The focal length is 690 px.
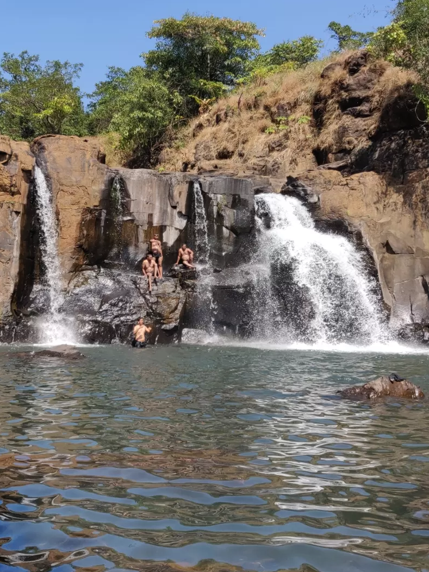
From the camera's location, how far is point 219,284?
22.5 meters

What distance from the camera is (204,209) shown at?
24102 millimetres

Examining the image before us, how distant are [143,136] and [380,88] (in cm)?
1243

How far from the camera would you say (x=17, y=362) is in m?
14.1

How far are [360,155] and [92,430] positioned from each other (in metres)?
22.6

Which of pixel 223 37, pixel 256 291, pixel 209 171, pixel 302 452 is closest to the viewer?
pixel 302 452

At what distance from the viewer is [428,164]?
2527 centimetres

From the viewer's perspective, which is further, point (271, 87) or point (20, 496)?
point (271, 87)

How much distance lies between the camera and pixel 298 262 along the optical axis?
75.6 feet

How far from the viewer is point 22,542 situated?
4.37 m

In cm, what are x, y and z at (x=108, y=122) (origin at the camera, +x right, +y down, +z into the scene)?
(-627, -973, 4035)

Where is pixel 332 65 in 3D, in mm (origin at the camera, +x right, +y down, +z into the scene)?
(5240, -9833, 30982)

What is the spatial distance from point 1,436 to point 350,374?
25.3ft

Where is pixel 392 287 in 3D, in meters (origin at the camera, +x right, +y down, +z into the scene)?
(5.84, 0.03, 23.58)

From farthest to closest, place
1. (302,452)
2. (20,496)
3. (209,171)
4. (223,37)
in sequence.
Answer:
(223,37)
(209,171)
(302,452)
(20,496)

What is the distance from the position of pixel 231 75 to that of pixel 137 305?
20.6 metres

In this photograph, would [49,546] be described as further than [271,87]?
No

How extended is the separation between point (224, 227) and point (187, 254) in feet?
5.51

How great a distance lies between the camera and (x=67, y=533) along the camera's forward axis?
4542 millimetres

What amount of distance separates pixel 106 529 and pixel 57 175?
756 inches

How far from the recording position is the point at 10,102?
40.2 metres

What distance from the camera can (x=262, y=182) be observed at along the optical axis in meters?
25.9

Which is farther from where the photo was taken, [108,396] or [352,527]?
[108,396]
